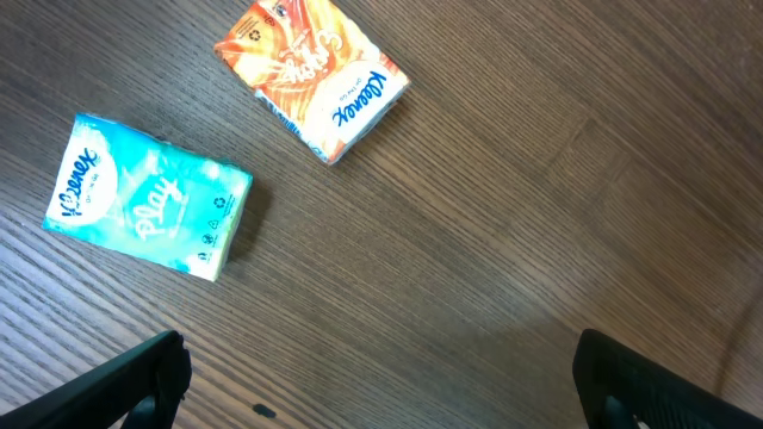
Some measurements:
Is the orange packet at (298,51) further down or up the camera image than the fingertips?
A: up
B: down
A
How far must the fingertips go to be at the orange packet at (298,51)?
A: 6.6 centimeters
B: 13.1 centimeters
B
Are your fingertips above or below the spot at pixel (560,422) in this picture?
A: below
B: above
B
